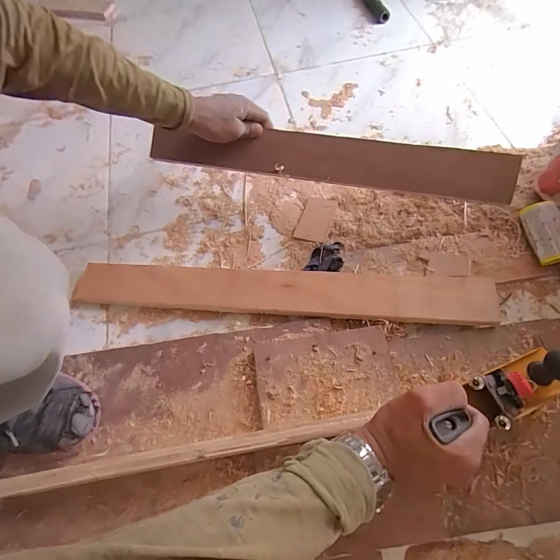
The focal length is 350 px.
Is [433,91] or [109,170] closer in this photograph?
[109,170]

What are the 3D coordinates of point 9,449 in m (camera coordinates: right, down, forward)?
(-0.336, 0.212, 0.427)

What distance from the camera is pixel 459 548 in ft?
1.302

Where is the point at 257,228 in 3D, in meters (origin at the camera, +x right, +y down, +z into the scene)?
(-0.042, -0.093, 0.649)

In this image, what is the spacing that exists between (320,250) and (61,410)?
0.445 m

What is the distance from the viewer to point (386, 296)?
1.715 feet

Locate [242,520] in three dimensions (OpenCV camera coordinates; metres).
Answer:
(-0.026, 0.168, 0.236)

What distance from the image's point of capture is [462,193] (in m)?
0.517

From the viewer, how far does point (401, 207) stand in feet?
2.116

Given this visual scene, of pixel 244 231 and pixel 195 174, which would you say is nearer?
pixel 244 231

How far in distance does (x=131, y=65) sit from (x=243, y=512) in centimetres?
50.5

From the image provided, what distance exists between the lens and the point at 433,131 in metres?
0.794

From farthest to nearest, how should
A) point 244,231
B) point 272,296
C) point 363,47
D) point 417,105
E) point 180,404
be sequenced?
1. point 363,47
2. point 417,105
3. point 244,231
4. point 272,296
5. point 180,404

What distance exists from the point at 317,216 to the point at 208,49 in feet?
2.902

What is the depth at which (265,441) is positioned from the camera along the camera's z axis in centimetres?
39.0

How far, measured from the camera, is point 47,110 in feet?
2.845

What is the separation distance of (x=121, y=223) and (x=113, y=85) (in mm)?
287

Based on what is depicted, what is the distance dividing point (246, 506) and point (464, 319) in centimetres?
40.2

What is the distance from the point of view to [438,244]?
0.594m

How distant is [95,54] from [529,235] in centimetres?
67.2

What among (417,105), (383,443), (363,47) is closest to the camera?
(383,443)

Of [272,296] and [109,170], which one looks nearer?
[272,296]

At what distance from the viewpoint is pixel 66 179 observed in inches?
29.75
